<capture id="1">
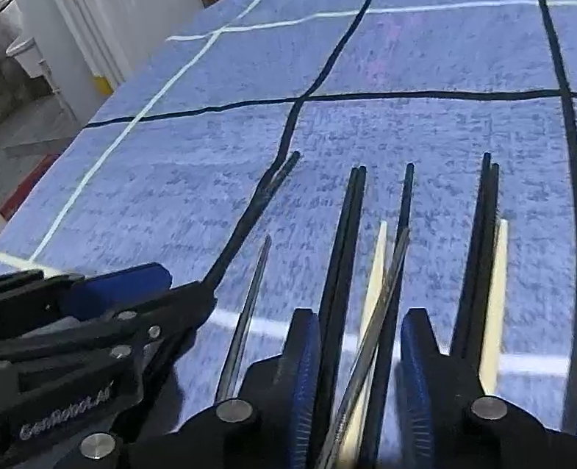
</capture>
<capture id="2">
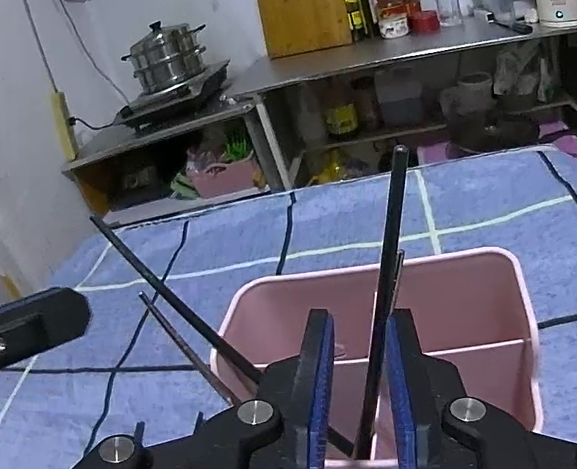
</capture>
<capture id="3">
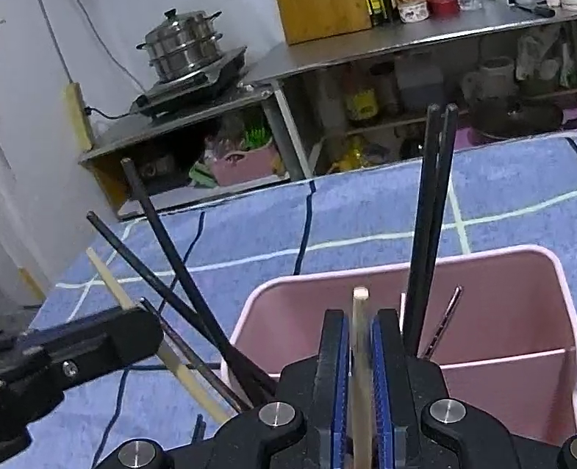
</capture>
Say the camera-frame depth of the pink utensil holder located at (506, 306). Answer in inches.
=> Around 7.7 in.
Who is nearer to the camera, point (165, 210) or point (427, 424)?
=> point (427, 424)
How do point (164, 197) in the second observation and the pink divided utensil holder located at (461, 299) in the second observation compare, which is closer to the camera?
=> The pink divided utensil holder located at (461, 299) in the second observation is closer to the camera.
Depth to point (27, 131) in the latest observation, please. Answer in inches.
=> The camera is 48.1 in from point (27, 131) in the latest observation.
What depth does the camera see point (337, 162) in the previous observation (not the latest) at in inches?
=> It's 65.6 in away.
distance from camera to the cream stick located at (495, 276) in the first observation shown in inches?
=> Close to 6.3 in.
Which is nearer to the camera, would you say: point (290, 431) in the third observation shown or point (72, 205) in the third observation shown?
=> Point (290, 431) in the third observation shown is the nearer one.
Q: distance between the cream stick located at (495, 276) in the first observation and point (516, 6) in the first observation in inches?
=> I'd say 10.4 in.
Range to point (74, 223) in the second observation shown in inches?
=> Roughly 57.4 in.
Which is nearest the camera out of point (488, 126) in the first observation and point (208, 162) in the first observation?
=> Point (488, 126) in the first observation is the nearer one.
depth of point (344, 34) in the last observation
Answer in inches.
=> 55.8 in.
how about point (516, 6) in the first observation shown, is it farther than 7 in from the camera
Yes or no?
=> yes
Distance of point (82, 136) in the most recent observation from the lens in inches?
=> Estimated at 55.5 in.
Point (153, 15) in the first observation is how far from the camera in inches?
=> Looks like 46.1 in.
